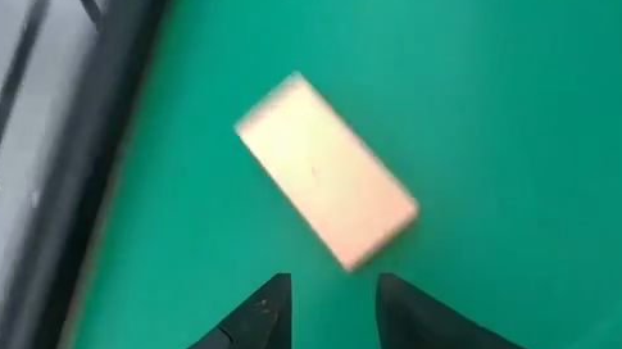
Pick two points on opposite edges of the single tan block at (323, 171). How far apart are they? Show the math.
Real size ≈ 2.8 cm
Endpoints: (289, 200), (360, 141)
Apparent size = √((360 - 289)² + (200 - 141)²) = 92 px
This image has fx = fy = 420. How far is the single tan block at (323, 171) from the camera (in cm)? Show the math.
Distance from the camera = focal length · real size / apparent size = 420 · 2.8 / 92 = 12.8 cm
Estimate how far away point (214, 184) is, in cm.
14.7
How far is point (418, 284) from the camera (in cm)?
12.7
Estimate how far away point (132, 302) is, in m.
0.148
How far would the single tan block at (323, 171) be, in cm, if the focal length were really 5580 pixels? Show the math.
Distance from the camera = focal length · real size / apparent size = 5580 · 2.8 / 92 = 169.8 cm
